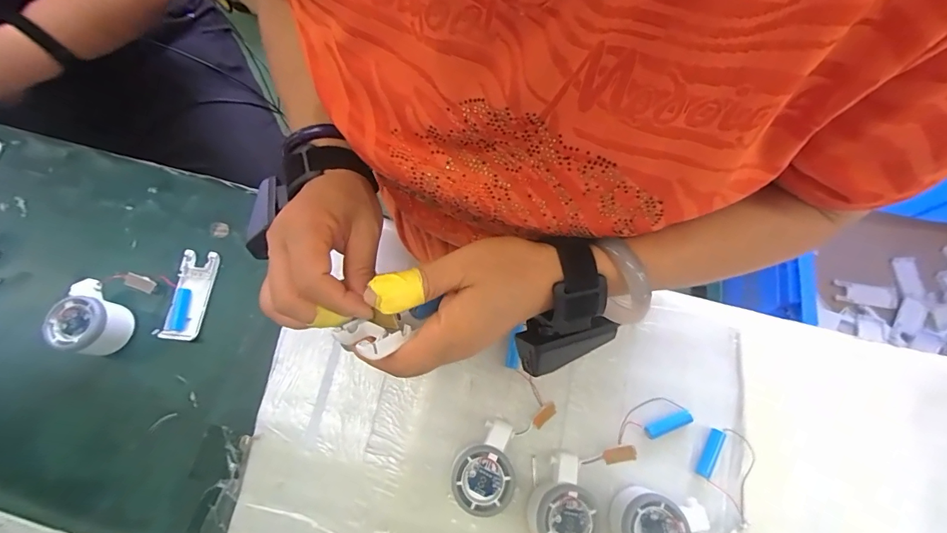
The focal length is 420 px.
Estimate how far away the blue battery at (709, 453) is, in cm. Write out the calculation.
Edges: (719, 429), (701, 476)
Actual span ≈ 5.1 cm
Span in the image = √((719 − 701)² + (476 − 429)²) = 50 px
Distance = focal length × actual span ÷ span in the image = 420 × 5.1 ÷ 50 = 42.8 cm
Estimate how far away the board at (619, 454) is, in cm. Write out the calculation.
Edges: (601, 457), (636, 450)
Actual span ≈ 3.6 cm
Span in the image = √((636 − 601)² + (457 − 450)²) = 36 px
Distance = focal length × actual span ÷ span in the image = 420 × 3.6 ÷ 36 = 42.0 cm
